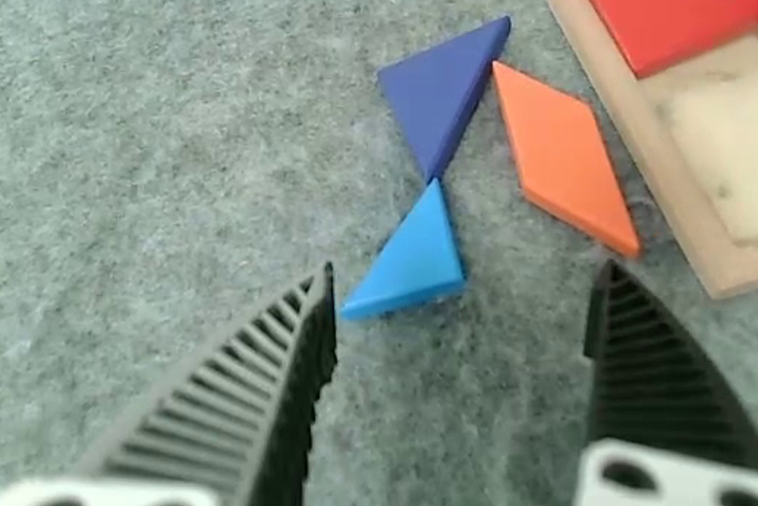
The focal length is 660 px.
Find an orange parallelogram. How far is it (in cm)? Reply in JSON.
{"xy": [568, 157], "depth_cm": 19.3}
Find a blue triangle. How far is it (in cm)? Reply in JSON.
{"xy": [411, 257], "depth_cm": 18.1}
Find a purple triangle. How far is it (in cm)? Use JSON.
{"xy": [444, 85], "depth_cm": 21.1}
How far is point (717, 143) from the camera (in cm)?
19.1
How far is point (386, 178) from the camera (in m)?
0.20
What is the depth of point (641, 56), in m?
0.20
